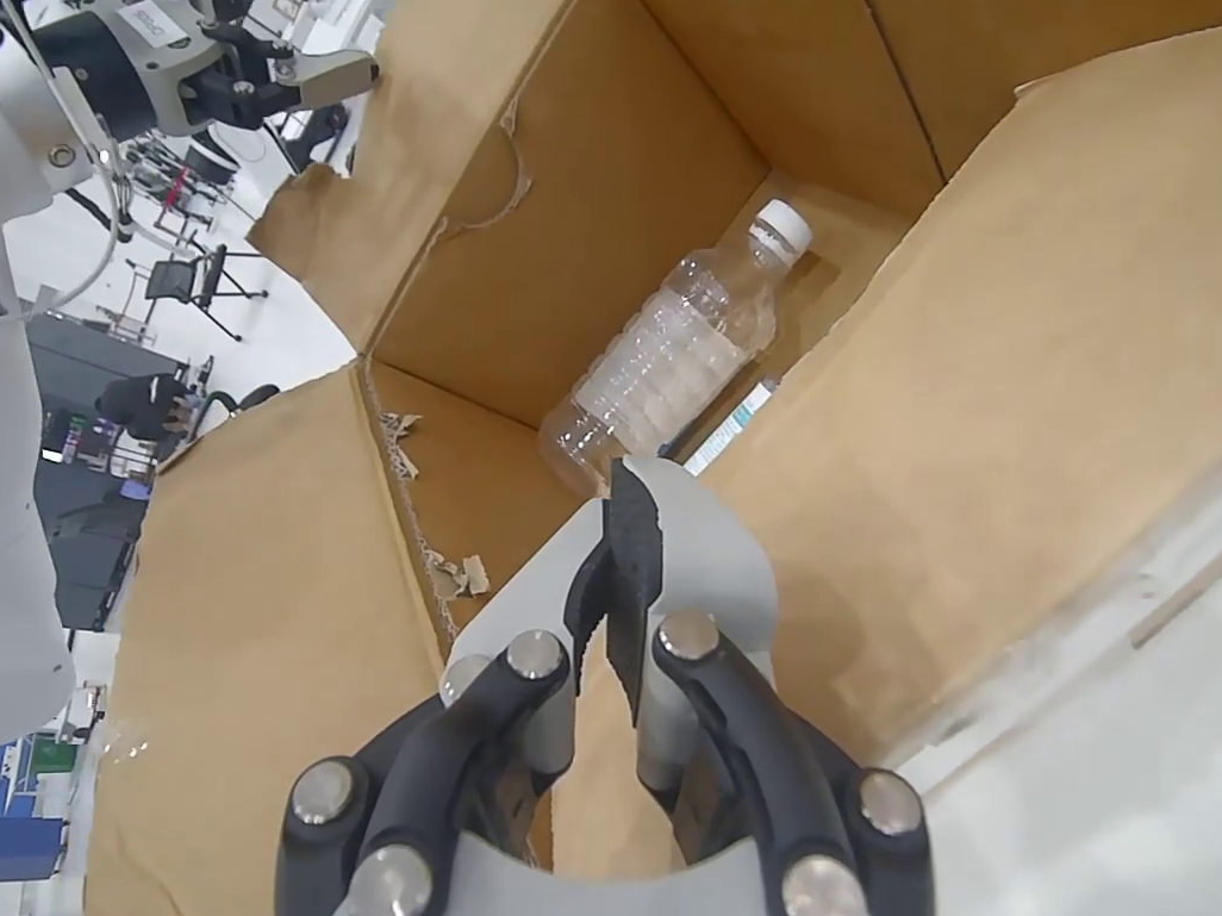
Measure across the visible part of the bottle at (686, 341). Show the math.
Physical size ≈ 18.8 cm
Edge pixels: (557, 471), (805, 223)
Size in pixels = √((805 - 557)² + (471 - 223)²) = 351 px
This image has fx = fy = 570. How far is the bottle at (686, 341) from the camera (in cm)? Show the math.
Distance from the camera = focal length × physical size / size in pixels = 570 × 18.8 / 351 = 30.5 cm
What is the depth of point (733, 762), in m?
0.071
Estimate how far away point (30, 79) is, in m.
0.219
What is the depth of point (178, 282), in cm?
395.7
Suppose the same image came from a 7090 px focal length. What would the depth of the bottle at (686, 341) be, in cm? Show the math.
Distance from the camera = focal length × physical size / size in pixels = 7090 × 18.8 / 351 = 379.7 cm
